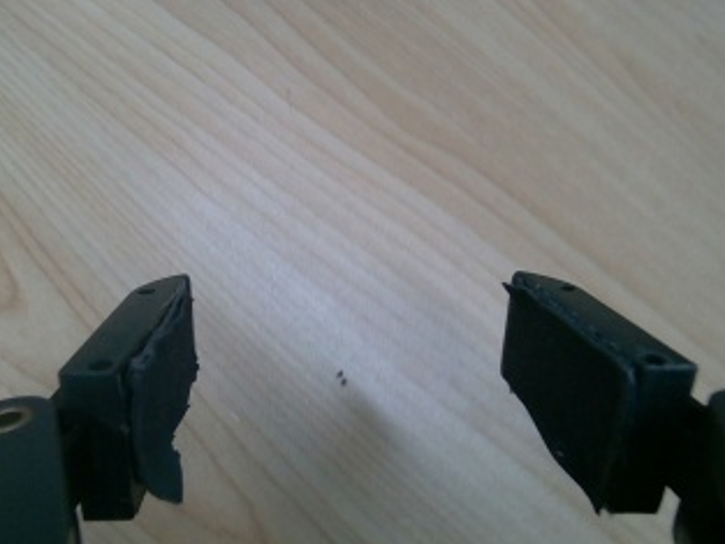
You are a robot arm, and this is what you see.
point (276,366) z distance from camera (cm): 13
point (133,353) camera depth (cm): 7
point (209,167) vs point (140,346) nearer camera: point (140,346)
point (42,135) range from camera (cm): 13
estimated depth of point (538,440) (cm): 14
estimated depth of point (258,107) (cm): 16
